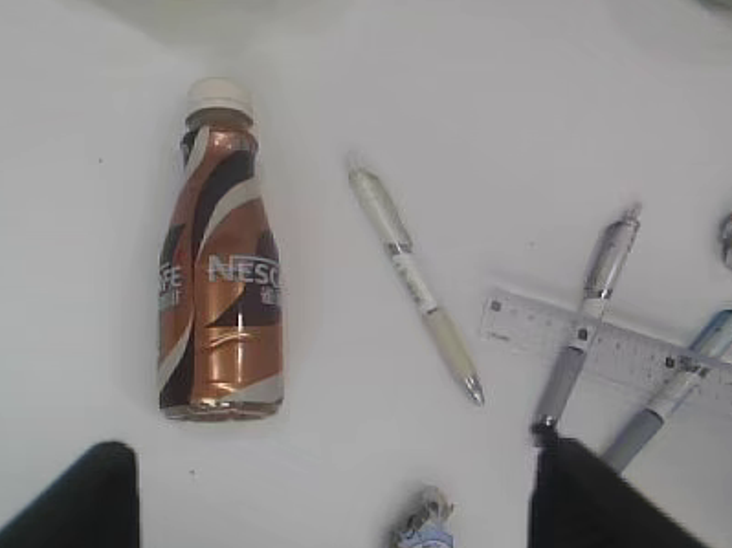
Does pixel column 88, row 466 or pixel column 35, row 81 sit farther from the camera?
pixel column 35, row 81
camera to pixel column 169, row 70 distance pls
(Unit: inches) Number only.
18.5
Is pixel column 377, row 383 in excess of 10 inches from the lens? Return a boolean.
True
Work out how far pixel column 455, row 371 is from the camera's viewpoint. (Unit: inches) Number only.
18.4
Give me the depth of pixel column 332, row 402. (Unit: inches) Number only.
18.0
What's the z-distance of pixel column 310, row 98 from the camera? (Unit: inches) Number only.
19.1
